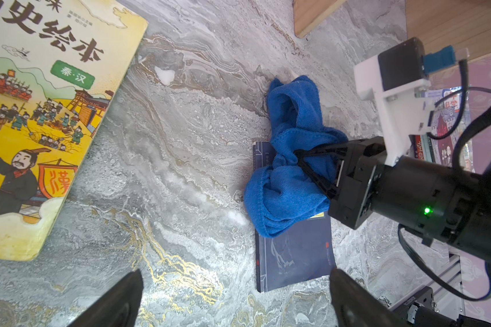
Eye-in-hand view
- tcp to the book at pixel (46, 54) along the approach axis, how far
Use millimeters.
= 133
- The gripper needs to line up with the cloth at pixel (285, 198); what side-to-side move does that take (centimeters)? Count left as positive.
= -5.6
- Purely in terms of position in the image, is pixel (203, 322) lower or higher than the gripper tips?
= lower
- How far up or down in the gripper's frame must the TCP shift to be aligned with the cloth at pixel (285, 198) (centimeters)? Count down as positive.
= 4.0
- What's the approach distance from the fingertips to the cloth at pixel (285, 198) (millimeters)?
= 122
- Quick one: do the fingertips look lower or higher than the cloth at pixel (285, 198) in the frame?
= lower
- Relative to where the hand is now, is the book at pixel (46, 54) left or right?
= left
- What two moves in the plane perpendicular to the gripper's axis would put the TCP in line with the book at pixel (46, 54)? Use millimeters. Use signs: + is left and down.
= 167, -96
